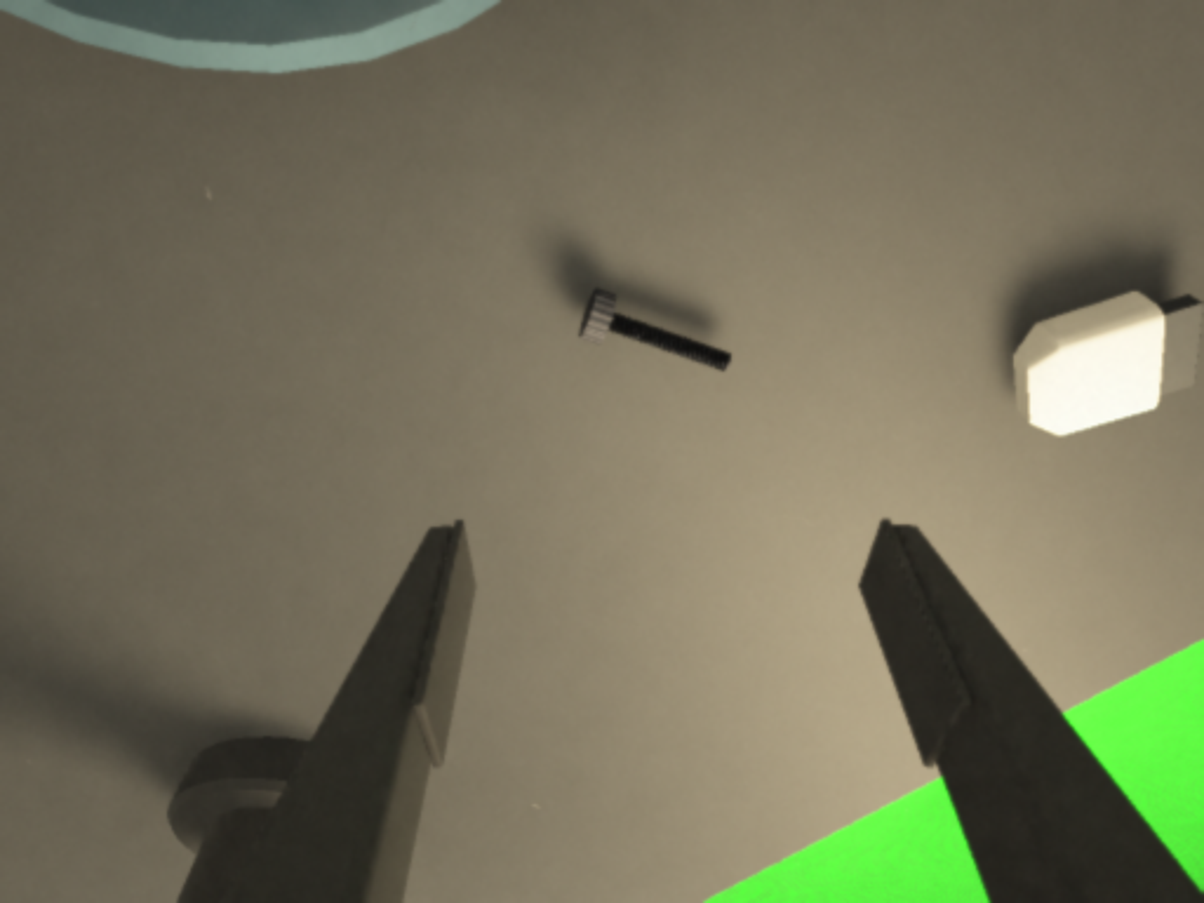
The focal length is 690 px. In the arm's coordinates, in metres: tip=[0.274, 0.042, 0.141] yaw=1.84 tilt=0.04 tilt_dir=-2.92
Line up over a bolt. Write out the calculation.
Bolt: pixel (645, 330)
Going straight down, the gripper lands at: (647, 347)
Offset right in the picture ≈ -0.001 m
Offset up in the picture ≈ 0.009 m
Picture right, in the arm's axes = (cos(yaw), sin(yaw)) = (cos(1.84), sin(1.84)) = (-0.266, 0.964)
Picture up, in the arm's axes = (-sin(yaw), cos(yaw)) = (-0.964, -0.266)
Move = offset right × picture right + offset up × picture up = -0.001 × (-0.266, 0.964) + 0.009 × (-0.964, -0.266) = (-0.008, -0.003) m
New position = tip + move = (0.274, 0.042) + (-0.008, -0.003) = (0.266, 0.039) m
Distance to move = √((-0.008)² + (-0.003)²) = 0.009 m
Lined up already (within 0.02 m)? 0.009 < 0.02, so yes
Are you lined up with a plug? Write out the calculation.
Plug: pixel (1106, 360)
Going straight down, the gripper lands at: (647, 347)
Offset right in the picture ≈ 0.104 m
Offset up in the picture ≈ 0.002 m
Picture right, in the arm's axes = (cos(yaw), sin(yaw)) = (cos(1.84), sin(1.84)) = (-0.266, 0.964)
Picture up, in the arm's axes = (-sin(yaw), cos(yaw)) = (-0.964, -0.266)
Move = offset right × picture right + offset up × picture up = 0.104 × (-0.266, 0.964) + 0.002 × (-0.964, -0.266) = (-0.030, 0.100) m
New position = tip + move = (0.274, 0.042) + (-0.030, 0.100) = (0.244, 0.142) m
Distance to move = √((-0.030)² + 0.100²) = 0.104 m
Lined up (within 0.02 m)? 0.104 ≥ 0.02, so no
